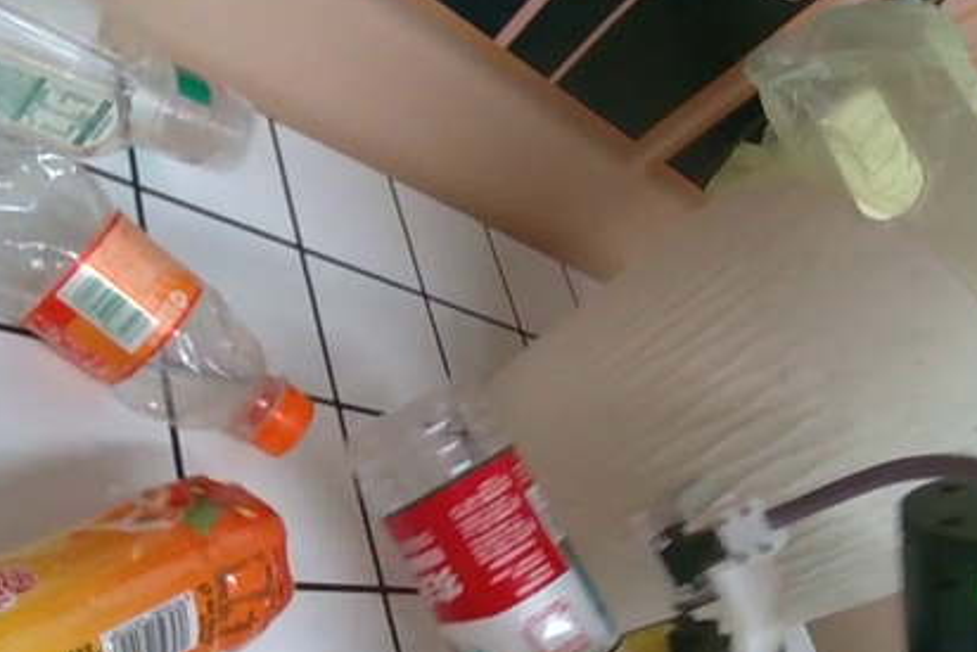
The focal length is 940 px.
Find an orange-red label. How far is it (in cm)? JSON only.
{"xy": [112, 311], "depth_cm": 33.4}
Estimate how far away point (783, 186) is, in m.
0.442
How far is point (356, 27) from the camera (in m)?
0.528
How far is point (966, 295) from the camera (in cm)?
37.4
